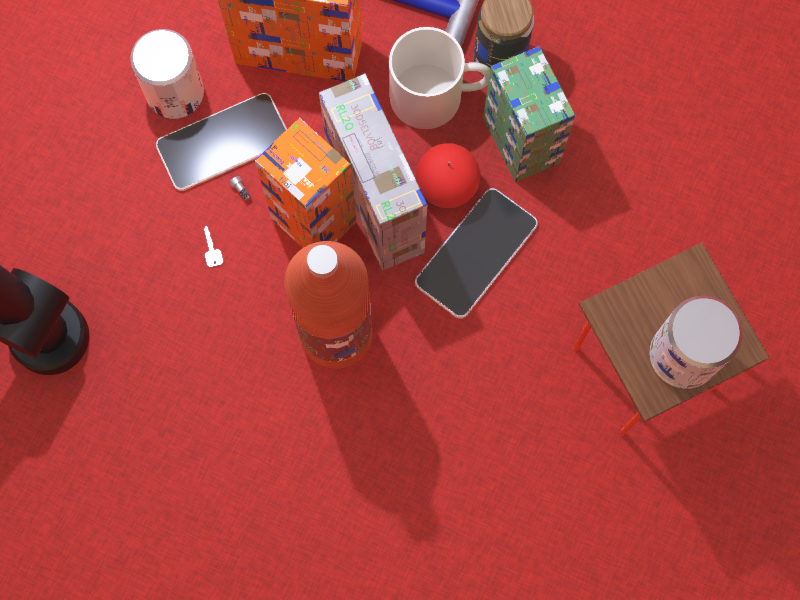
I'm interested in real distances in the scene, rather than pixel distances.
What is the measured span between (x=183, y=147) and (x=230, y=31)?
0.522 ft

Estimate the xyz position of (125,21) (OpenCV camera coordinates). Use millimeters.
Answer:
(-355, -360, 1762)

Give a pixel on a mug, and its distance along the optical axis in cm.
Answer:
[429, 73], 173.9 cm

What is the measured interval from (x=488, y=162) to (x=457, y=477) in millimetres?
398

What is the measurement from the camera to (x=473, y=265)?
1.668m

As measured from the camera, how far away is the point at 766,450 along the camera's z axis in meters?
1.618

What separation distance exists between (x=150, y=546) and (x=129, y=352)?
23.5 centimetres

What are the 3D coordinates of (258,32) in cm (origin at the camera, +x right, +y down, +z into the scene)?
(-17.1, -32.3, 164.5)

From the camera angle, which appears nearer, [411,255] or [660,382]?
[660,382]

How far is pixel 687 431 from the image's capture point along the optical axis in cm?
162.3

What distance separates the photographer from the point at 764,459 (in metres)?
1.615

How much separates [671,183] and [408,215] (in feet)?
1.266

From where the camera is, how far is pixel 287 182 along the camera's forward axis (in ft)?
4.881

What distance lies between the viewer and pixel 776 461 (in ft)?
5.296

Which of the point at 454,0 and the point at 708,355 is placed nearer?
the point at 708,355

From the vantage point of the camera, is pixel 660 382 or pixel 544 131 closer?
pixel 660 382

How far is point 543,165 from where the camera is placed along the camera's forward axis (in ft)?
5.544

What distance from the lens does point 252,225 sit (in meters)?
1.690
